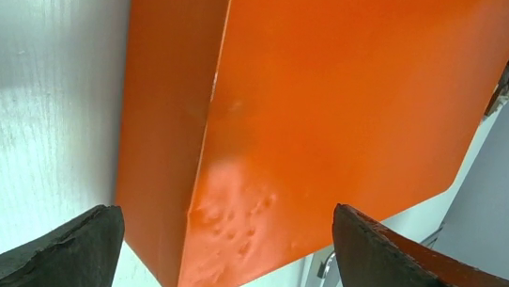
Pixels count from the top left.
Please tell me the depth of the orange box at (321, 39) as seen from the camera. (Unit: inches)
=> 6.7
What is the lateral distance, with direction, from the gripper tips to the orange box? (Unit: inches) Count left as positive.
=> -1.6
